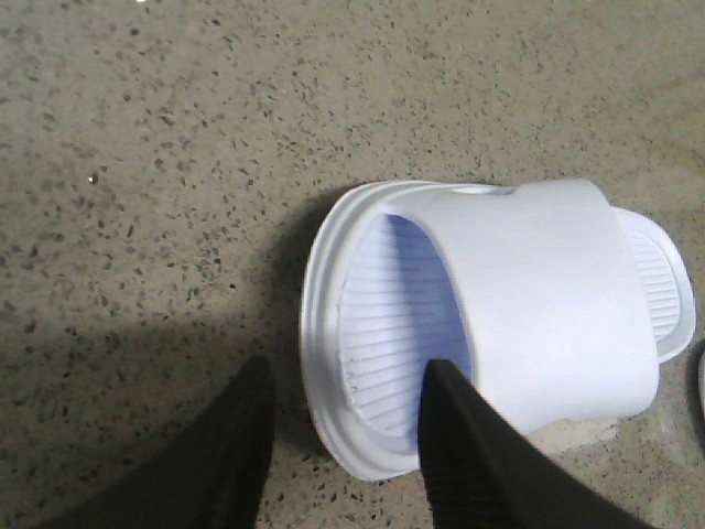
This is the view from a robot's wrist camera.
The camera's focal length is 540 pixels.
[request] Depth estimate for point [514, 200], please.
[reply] 0.197 metres
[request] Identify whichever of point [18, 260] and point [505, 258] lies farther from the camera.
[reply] point [505, 258]
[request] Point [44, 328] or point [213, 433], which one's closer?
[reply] point [213, 433]
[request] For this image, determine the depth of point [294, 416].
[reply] 0.173 metres
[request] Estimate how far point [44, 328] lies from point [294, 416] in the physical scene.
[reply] 0.076 metres
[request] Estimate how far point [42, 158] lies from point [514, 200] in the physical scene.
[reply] 0.150 metres
